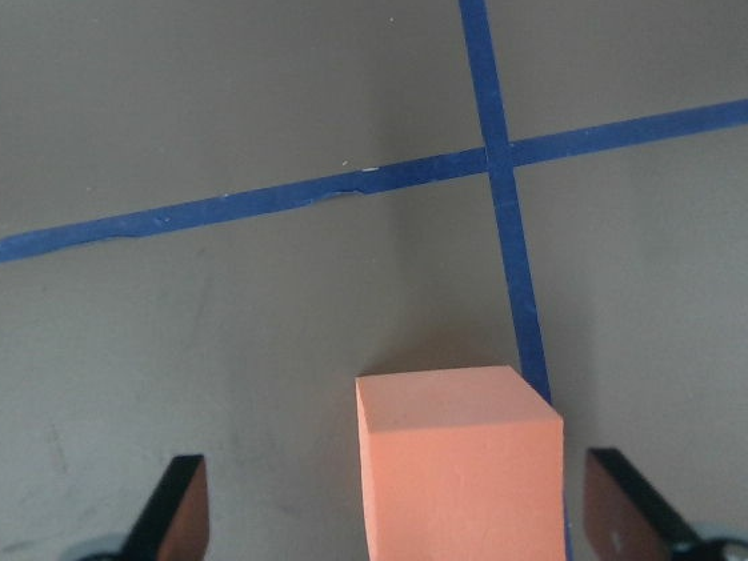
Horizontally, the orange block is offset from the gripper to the right.
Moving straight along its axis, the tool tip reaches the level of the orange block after 1.0 inches.
